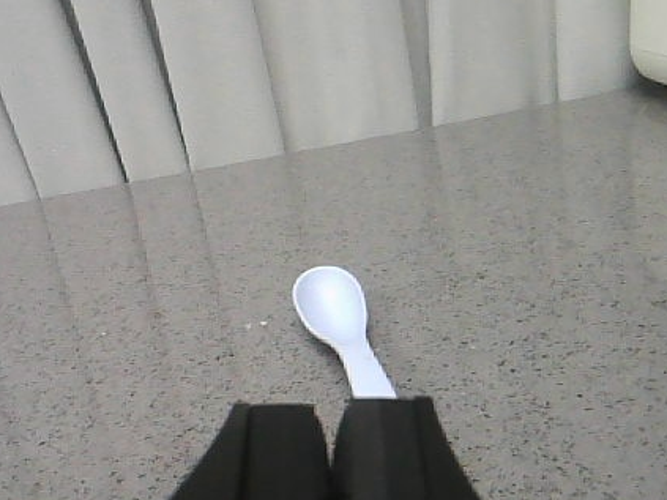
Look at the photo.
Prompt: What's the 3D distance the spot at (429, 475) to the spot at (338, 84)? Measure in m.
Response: Straight-line distance, the spot at (429, 475) to the spot at (338, 84): 0.671 meters.

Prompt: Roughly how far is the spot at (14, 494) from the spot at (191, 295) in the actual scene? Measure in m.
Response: Measured point to point, the spot at (14, 494) and the spot at (191, 295) are 0.176 meters apart.

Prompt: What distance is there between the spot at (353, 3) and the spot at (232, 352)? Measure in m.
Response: The segment joining the spot at (353, 3) and the spot at (232, 352) has a length of 0.416 meters.

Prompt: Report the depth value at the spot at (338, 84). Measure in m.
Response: From where the picture was taken, the spot at (338, 84) is about 0.737 meters away.

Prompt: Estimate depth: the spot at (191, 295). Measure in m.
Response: Looking through the camera, the spot at (191, 295) is about 0.476 meters away.

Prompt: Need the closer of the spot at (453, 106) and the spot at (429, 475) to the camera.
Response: Of the spot at (453, 106) and the spot at (429, 475), the camera is closer to the spot at (429, 475).

